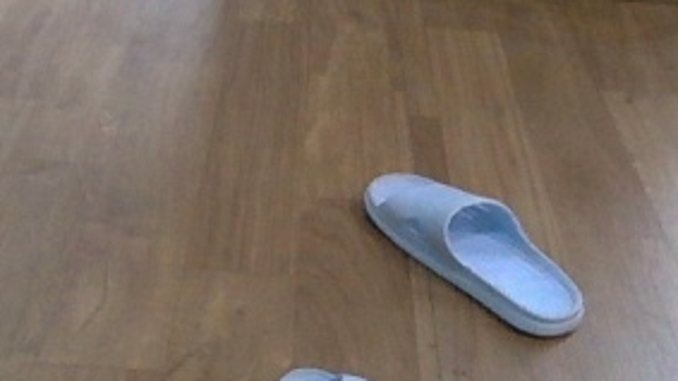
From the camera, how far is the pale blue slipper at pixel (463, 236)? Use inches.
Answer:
34.4 in
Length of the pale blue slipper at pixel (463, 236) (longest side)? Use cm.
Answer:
22.6 cm
